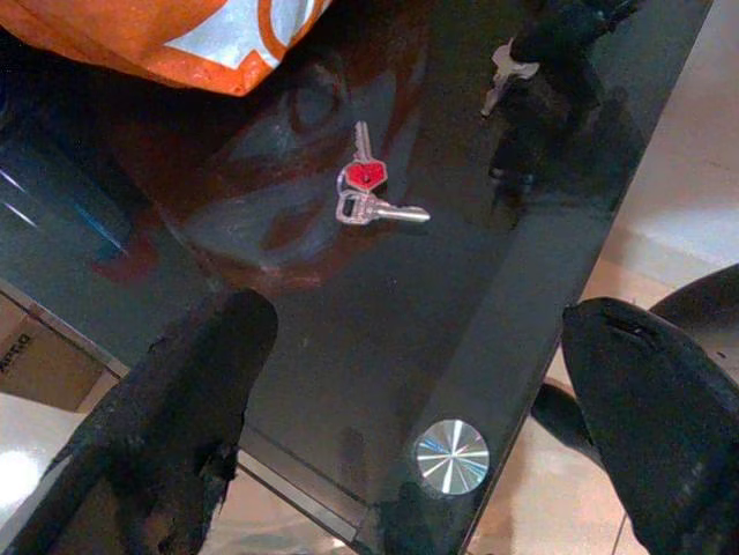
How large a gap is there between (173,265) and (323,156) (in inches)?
3.82

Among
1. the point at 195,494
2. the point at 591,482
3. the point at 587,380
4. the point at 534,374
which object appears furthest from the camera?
the point at 591,482

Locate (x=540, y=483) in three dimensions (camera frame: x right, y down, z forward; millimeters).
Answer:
(253, 317, 705)

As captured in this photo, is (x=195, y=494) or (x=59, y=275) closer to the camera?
(x=195, y=494)

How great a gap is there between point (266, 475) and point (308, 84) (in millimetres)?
215

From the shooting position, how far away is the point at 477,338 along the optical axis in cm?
21.3

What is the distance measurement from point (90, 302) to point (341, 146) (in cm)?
15.2

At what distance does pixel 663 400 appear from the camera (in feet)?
0.231

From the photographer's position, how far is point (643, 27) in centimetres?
27.6

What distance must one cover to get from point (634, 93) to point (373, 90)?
14.7cm

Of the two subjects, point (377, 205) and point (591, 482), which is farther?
point (591, 482)

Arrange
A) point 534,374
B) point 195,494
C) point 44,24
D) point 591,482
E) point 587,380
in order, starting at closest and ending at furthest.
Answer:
point 195,494 → point 587,380 → point 534,374 → point 44,24 → point 591,482

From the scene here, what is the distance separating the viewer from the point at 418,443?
19.5 centimetres

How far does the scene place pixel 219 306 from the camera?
0.082 metres

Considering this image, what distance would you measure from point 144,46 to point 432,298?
0.198 m

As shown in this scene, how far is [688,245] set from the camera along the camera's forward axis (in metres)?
0.797

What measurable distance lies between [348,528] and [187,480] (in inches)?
5.54

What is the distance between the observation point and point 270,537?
2.343 ft

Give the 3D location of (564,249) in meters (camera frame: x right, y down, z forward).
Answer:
(0.093, -0.013, 0.228)

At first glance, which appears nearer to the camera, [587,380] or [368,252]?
[587,380]

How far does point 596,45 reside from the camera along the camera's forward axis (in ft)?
0.894

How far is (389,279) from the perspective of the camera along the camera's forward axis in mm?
224

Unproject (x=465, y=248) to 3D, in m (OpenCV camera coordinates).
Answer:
(0.045, -0.014, 0.229)
